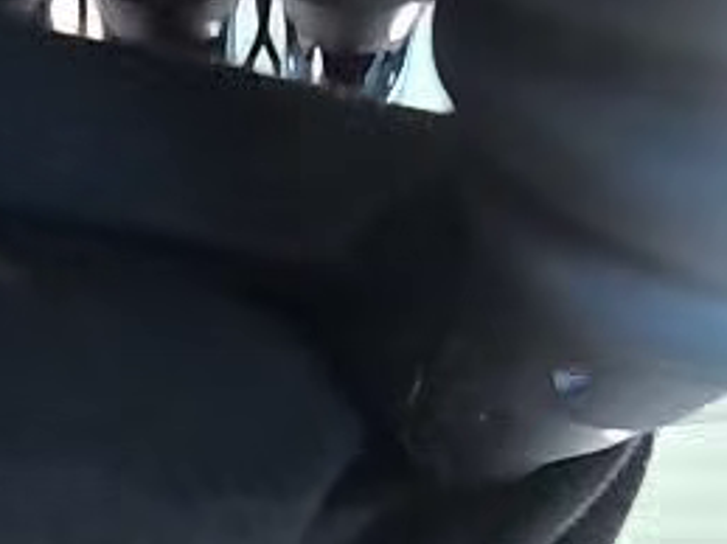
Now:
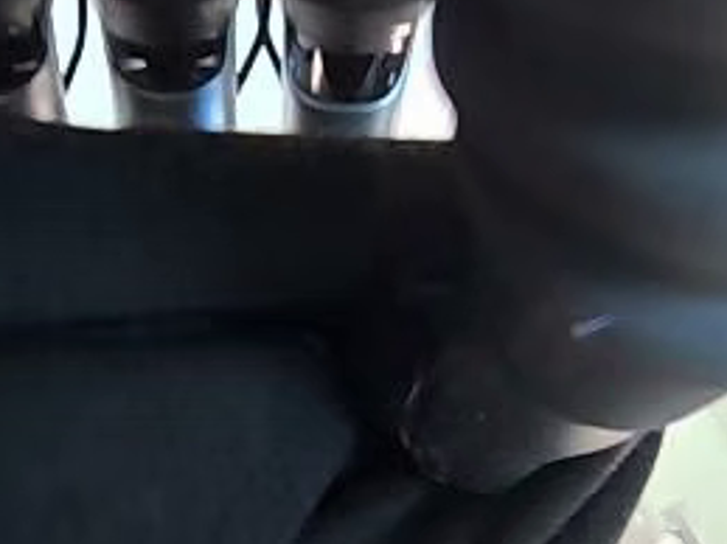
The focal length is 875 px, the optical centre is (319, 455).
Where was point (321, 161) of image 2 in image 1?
moved
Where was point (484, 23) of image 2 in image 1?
on the gripper
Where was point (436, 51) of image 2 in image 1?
on the gripper
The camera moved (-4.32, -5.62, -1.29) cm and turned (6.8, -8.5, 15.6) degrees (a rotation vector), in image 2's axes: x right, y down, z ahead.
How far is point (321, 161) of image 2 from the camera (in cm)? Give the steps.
In image 1: it moved, so can't triangulate
Estimated depth ≈ 9.3 cm
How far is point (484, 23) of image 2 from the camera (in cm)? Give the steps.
In image 1: it moves with the camera, so can't triangulate
Estimated depth ≈ 6.5 cm
